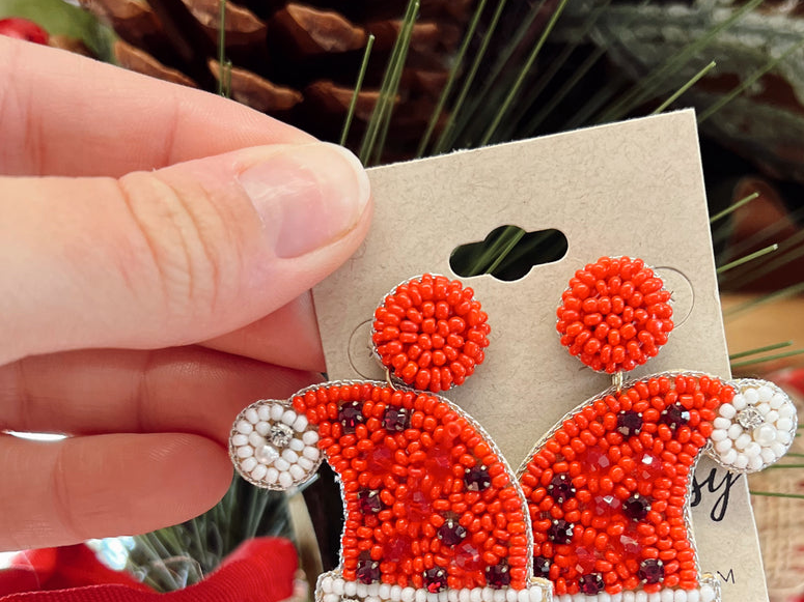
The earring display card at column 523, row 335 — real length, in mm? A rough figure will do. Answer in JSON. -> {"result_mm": 74}
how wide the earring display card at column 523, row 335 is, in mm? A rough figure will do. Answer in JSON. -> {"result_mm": 51}
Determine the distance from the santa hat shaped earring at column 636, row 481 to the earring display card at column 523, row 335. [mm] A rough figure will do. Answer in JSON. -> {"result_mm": 26}
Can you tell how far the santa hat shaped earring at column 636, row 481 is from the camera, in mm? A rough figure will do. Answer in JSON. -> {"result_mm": 210}
